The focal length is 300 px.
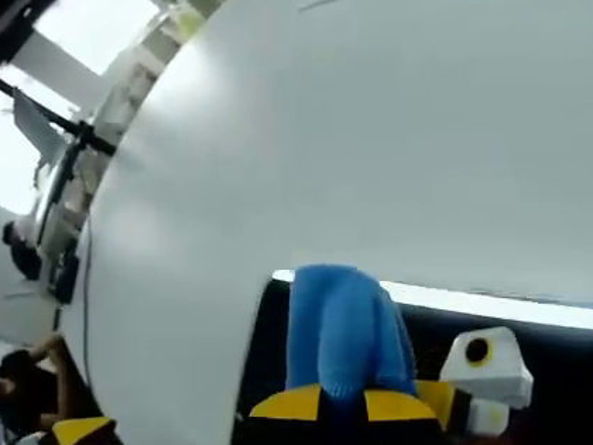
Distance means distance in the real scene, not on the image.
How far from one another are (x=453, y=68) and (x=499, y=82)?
1.40 inches

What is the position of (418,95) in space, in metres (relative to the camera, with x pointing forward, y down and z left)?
(0.176, -0.088, -0.079)

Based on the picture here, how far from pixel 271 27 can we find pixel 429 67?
0.939 feet

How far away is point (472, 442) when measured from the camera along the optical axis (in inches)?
3.24

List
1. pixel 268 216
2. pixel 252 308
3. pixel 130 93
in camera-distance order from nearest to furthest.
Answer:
pixel 252 308, pixel 268 216, pixel 130 93

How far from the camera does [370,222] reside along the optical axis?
15.9 cm

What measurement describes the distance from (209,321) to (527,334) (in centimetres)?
19.4

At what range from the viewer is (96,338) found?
314 millimetres

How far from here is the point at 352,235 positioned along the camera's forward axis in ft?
0.532

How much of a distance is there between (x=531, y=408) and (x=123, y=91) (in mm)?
5073

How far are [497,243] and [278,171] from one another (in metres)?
0.153

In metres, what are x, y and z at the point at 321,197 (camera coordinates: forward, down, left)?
(0.185, -0.016, -0.015)

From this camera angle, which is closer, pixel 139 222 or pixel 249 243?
pixel 249 243

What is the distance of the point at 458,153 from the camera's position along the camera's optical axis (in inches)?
5.72

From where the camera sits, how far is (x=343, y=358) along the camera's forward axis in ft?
0.336

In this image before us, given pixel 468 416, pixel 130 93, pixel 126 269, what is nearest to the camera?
pixel 468 416

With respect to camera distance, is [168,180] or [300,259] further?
[168,180]

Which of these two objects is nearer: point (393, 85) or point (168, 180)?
point (393, 85)

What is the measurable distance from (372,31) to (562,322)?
0.276m

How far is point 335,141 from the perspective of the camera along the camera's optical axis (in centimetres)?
19.8

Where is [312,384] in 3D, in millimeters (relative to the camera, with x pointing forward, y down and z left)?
(101, 62, -5)

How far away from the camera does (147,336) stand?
9.38 inches

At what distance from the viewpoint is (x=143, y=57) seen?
3.680 meters
